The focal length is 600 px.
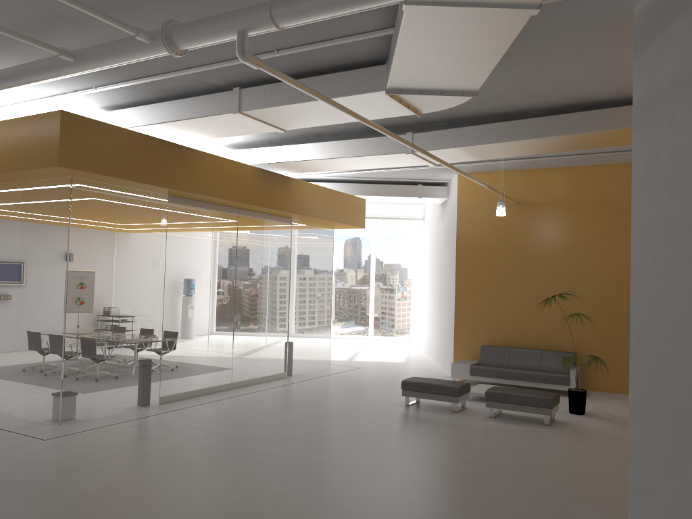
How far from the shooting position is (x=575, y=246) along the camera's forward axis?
477 inches

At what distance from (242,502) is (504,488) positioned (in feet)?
8.42

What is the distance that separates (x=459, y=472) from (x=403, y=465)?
61cm

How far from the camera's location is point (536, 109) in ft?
27.7

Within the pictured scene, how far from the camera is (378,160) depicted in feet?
32.5

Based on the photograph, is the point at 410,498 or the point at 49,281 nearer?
the point at 410,498

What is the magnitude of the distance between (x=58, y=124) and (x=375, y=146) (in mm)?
4552

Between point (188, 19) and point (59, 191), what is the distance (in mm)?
3537

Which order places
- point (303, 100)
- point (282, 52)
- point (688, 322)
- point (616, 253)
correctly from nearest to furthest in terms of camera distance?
point (688, 322) → point (282, 52) → point (303, 100) → point (616, 253)

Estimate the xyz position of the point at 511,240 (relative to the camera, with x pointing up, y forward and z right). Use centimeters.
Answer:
(41, 1275, 352)

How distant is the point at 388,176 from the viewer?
14.0m

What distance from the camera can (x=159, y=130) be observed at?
8659mm

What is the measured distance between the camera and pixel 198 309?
10.1 metres

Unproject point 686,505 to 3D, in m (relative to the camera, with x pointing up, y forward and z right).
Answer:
(-1.77, 4.30, 2.45)

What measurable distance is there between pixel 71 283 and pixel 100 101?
2700 mm

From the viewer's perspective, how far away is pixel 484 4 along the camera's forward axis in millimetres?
4507

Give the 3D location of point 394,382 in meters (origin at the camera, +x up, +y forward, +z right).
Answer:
(-2.49, 12.18, 1.00)

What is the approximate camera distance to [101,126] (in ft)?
25.6

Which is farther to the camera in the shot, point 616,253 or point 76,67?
point 616,253

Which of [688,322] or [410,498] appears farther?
[410,498]

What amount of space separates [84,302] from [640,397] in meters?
6.82

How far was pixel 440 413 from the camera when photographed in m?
9.34

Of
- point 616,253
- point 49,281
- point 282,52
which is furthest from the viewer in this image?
point 616,253
